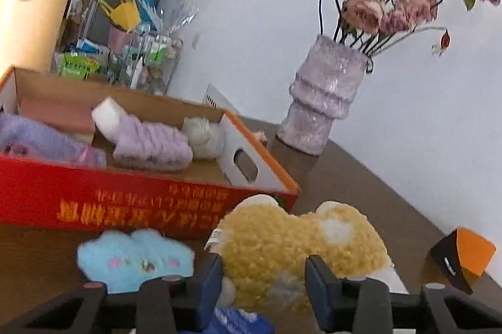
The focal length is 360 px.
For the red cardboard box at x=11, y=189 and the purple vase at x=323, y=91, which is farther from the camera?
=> purple vase
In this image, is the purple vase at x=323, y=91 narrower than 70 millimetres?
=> nope
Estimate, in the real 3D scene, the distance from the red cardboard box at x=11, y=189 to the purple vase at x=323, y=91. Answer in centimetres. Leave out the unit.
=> 59.7
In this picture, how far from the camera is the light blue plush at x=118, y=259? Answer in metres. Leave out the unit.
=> 0.240
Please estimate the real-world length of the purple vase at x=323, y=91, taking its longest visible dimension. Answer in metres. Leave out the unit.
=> 0.238
